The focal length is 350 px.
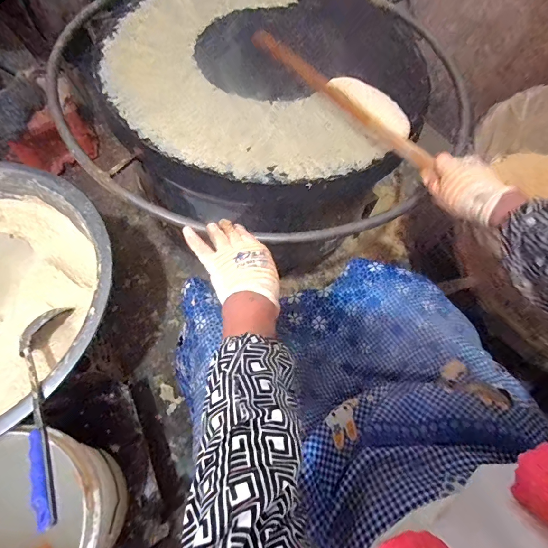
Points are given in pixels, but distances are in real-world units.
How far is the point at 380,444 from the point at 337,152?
0.432 meters

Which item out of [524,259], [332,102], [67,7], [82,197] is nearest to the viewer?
[524,259]

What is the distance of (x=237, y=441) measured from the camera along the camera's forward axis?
0.274 m

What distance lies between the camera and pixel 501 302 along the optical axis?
67.4 centimetres

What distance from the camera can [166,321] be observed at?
3.174 feet

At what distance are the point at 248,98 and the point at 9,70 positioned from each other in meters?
1.061

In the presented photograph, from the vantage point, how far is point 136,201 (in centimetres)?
52.8

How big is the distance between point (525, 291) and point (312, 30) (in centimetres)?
63.8

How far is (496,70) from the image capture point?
1126mm

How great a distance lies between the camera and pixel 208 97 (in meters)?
0.603

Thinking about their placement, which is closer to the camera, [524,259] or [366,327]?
[524,259]

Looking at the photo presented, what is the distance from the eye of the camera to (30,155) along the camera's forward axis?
1043mm

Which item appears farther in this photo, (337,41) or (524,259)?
(337,41)

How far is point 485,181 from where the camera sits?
18.58 inches

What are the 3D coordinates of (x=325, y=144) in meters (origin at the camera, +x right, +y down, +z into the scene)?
(0.085, -0.217, 0.580)

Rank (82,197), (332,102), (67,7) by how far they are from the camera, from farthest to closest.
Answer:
(67,7) → (82,197) → (332,102)

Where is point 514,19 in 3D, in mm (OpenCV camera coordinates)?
(714, -760, 1038)

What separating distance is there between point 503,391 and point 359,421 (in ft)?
0.591

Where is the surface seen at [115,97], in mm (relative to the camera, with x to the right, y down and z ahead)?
(-269, -300, 576)

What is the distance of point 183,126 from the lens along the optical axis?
1.863 feet

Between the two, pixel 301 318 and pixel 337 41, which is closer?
pixel 301 318

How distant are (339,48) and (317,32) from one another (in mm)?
64

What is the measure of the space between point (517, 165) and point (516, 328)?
0.503 meters
